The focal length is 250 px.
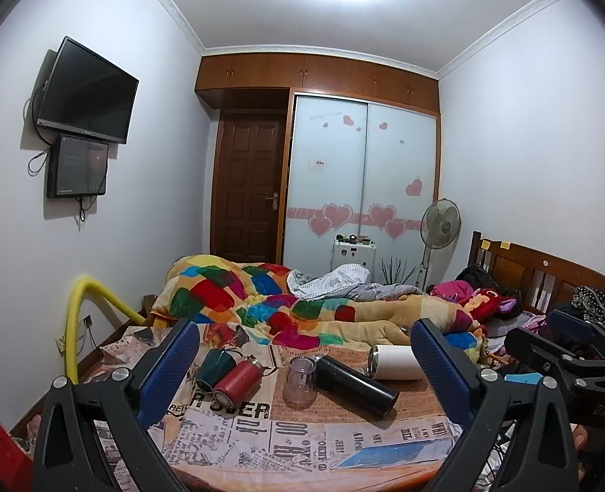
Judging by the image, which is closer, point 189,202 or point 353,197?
point 353,197

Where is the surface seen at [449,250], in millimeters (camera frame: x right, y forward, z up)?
(1365, 2071, -40)

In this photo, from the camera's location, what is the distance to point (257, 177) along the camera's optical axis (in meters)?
2.93

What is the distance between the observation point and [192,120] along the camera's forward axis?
225.8 cm

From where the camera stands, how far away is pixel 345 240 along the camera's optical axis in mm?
2178

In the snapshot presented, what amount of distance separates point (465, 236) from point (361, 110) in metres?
1.53

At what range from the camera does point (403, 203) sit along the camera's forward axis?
92.70 inches

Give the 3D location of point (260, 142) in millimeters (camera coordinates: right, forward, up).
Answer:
(-504, 2849, 1247)

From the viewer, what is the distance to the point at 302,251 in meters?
2.46

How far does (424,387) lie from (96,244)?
1.67m

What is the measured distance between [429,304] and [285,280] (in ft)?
2.39

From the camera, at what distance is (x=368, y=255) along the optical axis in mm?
2096

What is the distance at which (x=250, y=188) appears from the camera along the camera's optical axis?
9.691 ft

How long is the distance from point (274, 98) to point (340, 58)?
2.736ft

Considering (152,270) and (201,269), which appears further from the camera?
(152,270)

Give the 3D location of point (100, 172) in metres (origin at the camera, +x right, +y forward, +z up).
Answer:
(-1.098, 1.008, 0.403)

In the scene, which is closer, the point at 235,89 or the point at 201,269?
the point at 201,269

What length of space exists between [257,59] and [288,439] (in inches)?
112.17

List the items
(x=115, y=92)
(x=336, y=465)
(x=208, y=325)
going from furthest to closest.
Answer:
(x=115, y=92) > (x=208, y=325) > (x=336, y=465)

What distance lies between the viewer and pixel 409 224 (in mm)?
2385

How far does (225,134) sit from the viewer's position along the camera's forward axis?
111.59 inches

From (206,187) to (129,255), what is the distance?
164.5 cm

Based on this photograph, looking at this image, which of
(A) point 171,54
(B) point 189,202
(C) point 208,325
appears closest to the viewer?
(C) point 208,325
